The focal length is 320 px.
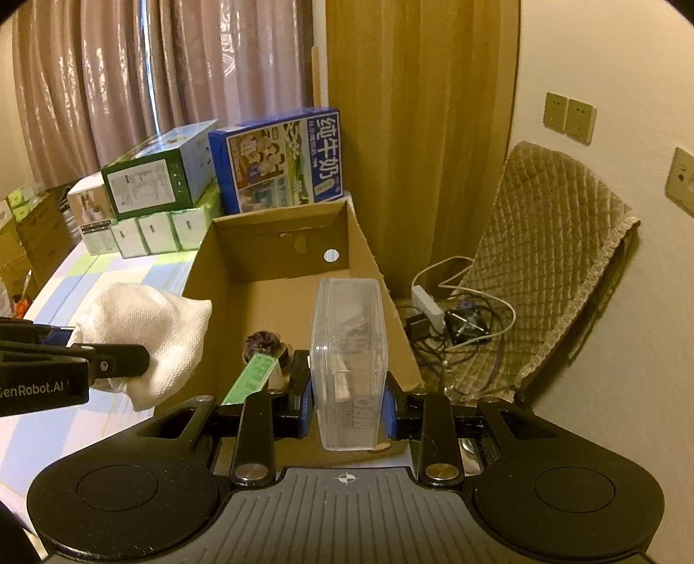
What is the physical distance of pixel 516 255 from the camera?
0.724 metres

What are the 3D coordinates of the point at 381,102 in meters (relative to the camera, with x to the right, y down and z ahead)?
(0.089, -0.484, 0.686)

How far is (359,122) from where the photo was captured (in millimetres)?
717

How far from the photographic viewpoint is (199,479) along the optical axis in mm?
51

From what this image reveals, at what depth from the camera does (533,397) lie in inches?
31.10

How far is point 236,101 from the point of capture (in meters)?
1.270

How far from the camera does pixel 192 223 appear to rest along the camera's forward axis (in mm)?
600

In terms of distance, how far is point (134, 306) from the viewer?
0.554ft

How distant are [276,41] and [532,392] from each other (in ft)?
5.700

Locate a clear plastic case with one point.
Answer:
[348,347]

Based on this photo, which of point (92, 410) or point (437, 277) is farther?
point (437, 277)

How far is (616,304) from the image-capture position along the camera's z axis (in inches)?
18.97

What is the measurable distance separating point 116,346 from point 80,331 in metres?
0.033

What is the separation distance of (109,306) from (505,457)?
0.205 meters

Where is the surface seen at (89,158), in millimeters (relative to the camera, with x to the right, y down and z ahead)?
(-1403, -778, 1241)

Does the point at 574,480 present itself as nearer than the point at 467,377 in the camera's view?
Yes

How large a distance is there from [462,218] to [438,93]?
393 millimetres
